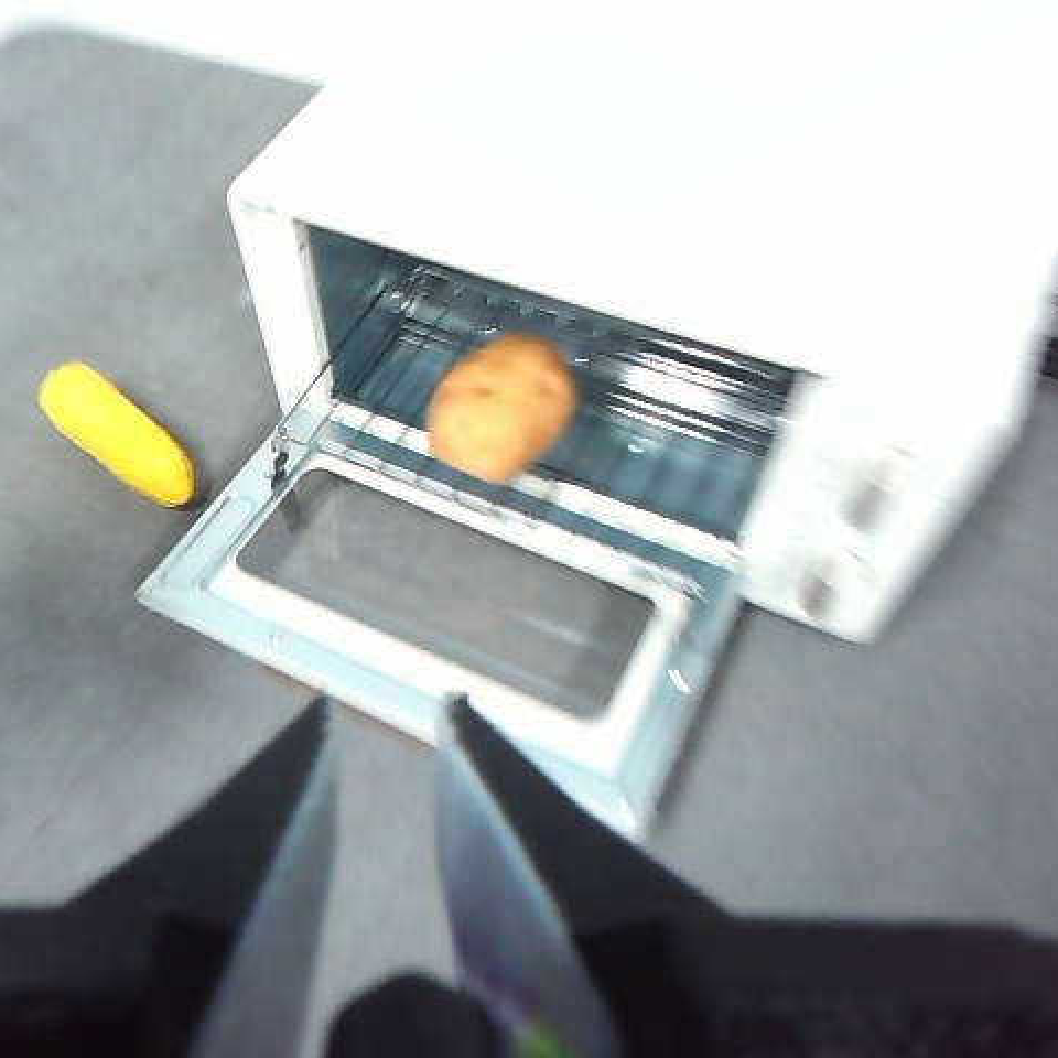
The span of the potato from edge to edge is 7.9 centimetres.
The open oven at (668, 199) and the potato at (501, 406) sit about 12.0 centimetres from each other.
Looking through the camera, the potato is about 48.2 centimetres away.
